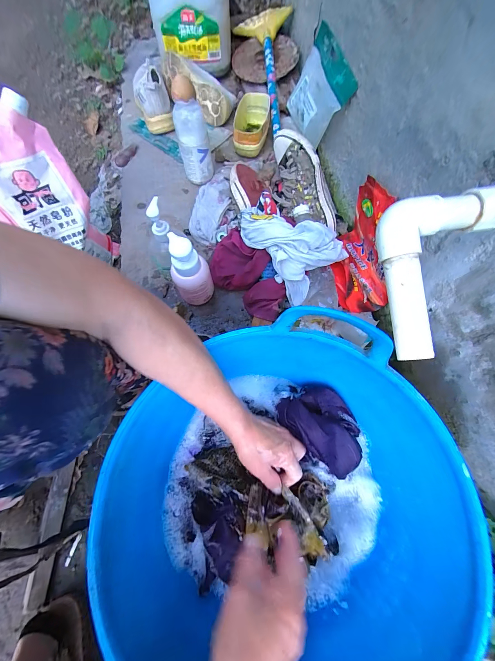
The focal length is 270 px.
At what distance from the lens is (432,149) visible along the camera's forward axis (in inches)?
14.61

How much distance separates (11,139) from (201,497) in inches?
24.21

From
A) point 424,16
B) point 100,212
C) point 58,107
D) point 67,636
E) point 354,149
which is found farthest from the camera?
point 58,107

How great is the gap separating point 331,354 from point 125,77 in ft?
3.164

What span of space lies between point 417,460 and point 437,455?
0.033 m

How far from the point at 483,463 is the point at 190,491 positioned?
401 millimetres

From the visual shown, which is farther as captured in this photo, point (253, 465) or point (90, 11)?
point (90, 11)

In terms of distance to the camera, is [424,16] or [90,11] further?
[90,11]

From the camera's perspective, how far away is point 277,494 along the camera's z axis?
1.142 ft

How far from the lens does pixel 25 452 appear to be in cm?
14.2

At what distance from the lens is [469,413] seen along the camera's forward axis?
0.366m

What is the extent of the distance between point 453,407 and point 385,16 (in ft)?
2.066

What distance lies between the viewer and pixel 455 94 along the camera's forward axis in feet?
1.088

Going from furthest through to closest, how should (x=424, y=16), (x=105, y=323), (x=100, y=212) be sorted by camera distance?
(x=100, y=212) → (x=424, y=16) → (x=105, y=323)

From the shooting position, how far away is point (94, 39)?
0.937m

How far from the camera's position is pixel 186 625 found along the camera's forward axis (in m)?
0.311

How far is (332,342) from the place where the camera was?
0.331 meters

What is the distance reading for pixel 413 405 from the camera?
1.034 ft

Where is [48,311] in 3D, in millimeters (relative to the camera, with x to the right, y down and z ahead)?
(-128, -12, 172)

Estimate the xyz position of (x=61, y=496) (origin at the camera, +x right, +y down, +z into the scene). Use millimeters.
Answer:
(-344, 307, 496)

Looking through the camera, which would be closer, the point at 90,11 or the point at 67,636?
the point at 67,636

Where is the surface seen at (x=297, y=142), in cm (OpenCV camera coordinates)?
(9.8, -36.4, 52.0)

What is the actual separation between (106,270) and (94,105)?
100.0 centimetres
